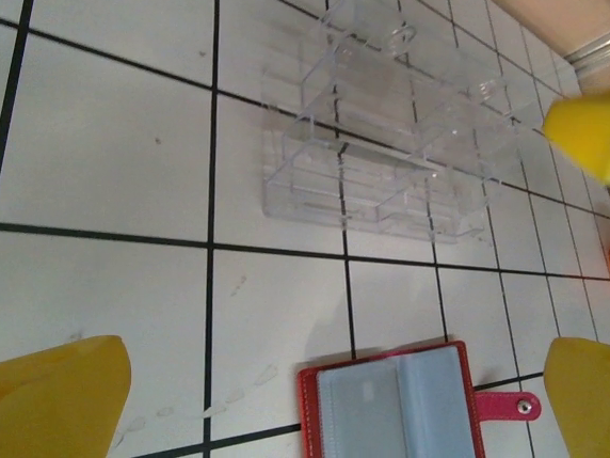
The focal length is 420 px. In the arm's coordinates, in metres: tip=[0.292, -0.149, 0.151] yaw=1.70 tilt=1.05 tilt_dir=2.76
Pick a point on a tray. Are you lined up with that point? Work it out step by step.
Tray: at (342, 142)
Going straight down, the gripper lands at: (139, 369)
Offset right in the picture ≈ 0.119 m
Offset up in the picture ≈ 0.162 m
Picture right, in the arm's axes = (cos(yaw), sin(yaw)) = (cos(1.70), sin(1.70)) = (-0.129, 0.992)
Picture up, in the arm's axes = (-sin(yaw), cos(yaw)) = (-0.992, -0.129)
Move = offset right * picture right + offset up * picture up = 0.119 * (-0.129, 0.992) + 0.162 * (-0.992, -0.129) = (-0.176, 0.097) m
Goal = tip + move = (0.292, -0.149) + (-0.176, 0.097) = (0.116, -0.052) m
Distance to move = sqrt((-0.176)^2 + 0.097^2) = 0.201 m
Lined up (within 0.02 m)? 0.201 >= 0.02, so no
